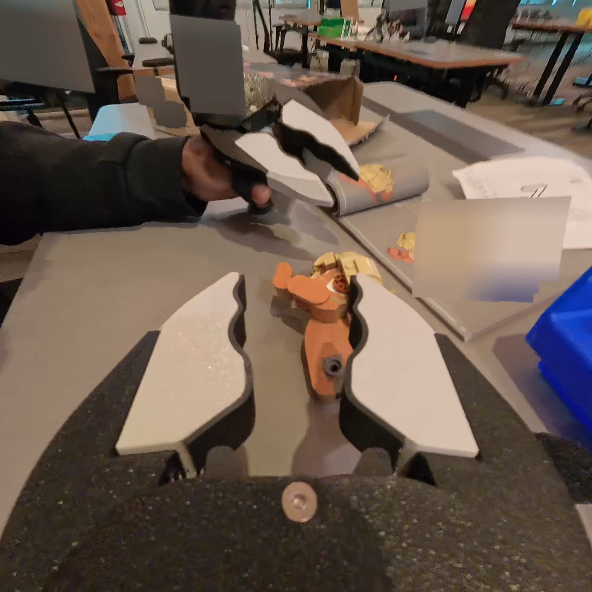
- distance from camera to the surface at (90, 154): 11.7 inches.
- distance from camera to the surface at (361, 241): 12.0 inches.
- distance from camera to the surface at (359, 225): 12.8 inches.
- distance from camera to the surface at (495, 45): 96.9 inches.
- distance from camera to the surface at (2, 361): 8.4 inches.
- distance from camera to the surface at (221, 232): 12.8 inches.
